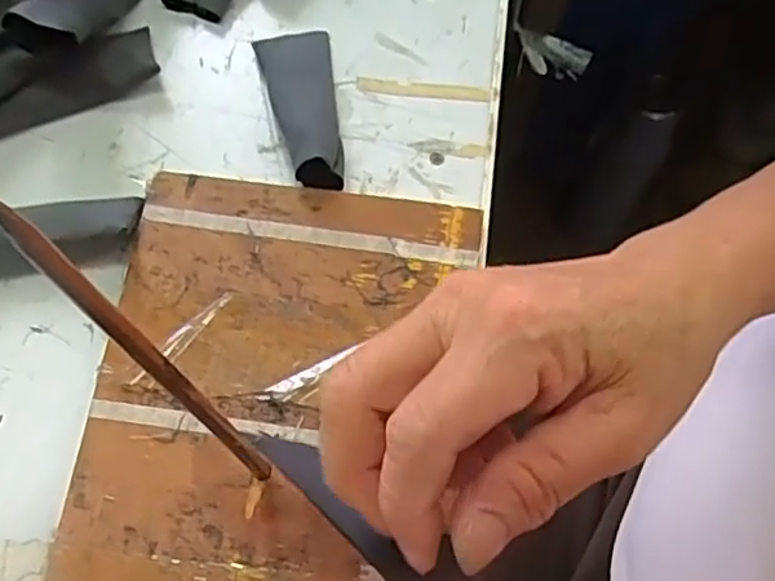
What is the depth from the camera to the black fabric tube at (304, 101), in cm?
39.4
